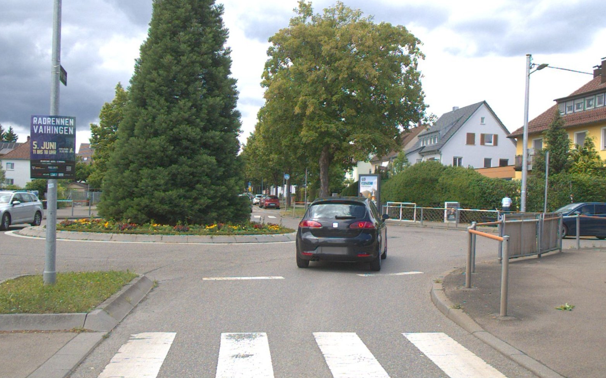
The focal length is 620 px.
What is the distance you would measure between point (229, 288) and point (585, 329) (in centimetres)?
532

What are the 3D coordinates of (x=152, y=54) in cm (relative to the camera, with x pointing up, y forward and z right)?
(472, 2294, -552)

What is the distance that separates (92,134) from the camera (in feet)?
161

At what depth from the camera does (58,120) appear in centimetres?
863

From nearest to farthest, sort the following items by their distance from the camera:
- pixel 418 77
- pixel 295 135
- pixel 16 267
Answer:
pixel 16 267 → pixel 418 77 → pixel 295 135

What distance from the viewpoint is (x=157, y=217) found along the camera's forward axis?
76.0 ft

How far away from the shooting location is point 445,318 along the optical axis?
308 inches

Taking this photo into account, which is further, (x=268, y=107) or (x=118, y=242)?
(x=268, y=107)

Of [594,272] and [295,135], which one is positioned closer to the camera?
[594,272]

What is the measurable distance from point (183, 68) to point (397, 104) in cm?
2393

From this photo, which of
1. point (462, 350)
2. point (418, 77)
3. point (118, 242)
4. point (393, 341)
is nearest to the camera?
point (462, 350)

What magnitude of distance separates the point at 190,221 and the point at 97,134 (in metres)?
29.1

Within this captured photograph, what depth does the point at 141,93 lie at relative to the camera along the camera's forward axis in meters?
22.8

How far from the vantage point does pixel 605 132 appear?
140 ft

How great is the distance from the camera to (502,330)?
6962 millimetres

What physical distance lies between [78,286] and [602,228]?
920 inches

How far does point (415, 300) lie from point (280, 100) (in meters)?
36.0

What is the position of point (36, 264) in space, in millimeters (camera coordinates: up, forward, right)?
(-1548, 13313, -5717)

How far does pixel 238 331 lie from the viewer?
697cm

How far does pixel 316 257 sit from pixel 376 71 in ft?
122

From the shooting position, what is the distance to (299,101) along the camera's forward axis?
42894 millimetres

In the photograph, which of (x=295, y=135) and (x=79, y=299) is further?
(x=295, y=135)

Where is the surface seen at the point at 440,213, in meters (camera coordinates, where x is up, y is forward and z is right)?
(-1.36, 35.93, 7.90)
